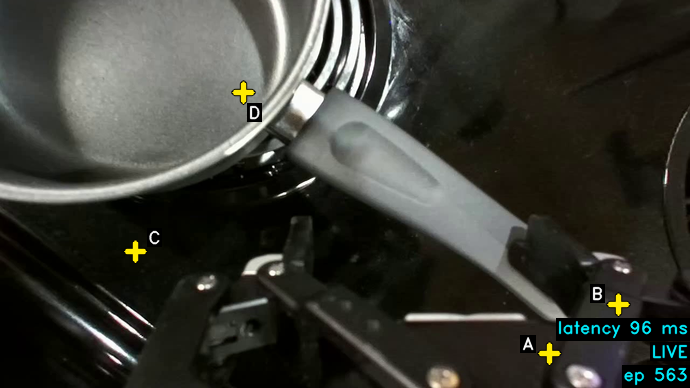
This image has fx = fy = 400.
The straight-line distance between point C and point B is 24 cm.
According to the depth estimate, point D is 24 cm from the camera.
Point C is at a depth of 23 cm.
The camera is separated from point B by 9 cm.
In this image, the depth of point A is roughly 8 cm.
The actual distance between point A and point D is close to 21 cm.
